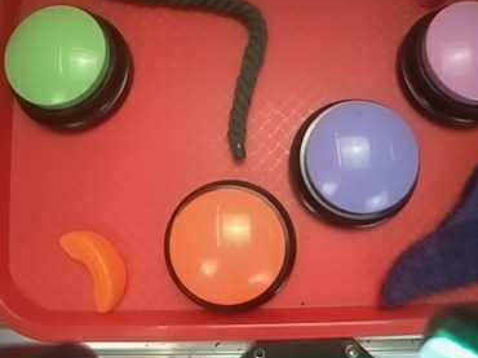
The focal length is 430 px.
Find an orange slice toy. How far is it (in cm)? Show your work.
Position in the image: (96, 266)
Edges: (79, 231), (118, 301)
Size in pixels = √((118 - 79)² + (301 - 231)²) = 80 px
Physical size ≈ 5.2 cm
Distance from the camera = focal length × physical size / size in pixels = 430 × 5.2 / 80 = 27.9 cm
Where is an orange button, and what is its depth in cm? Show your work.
Position in the image: (229, 243)
Edges: (164, 245), (293, 245)
Size in pixels = 293 - 164 = 129 px
Physical size ≈ 7.9 cm
Distance from the camera = focal length × physical size / size in pixels = 430 × 7.9 / 129 = 26.3 cm
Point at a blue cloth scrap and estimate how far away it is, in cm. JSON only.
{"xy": [460, 238], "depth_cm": 28.1}
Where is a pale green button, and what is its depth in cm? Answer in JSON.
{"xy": [60, 56], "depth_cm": 27.0}
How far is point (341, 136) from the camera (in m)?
0.26
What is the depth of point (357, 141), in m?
0.26
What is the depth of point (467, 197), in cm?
28.5
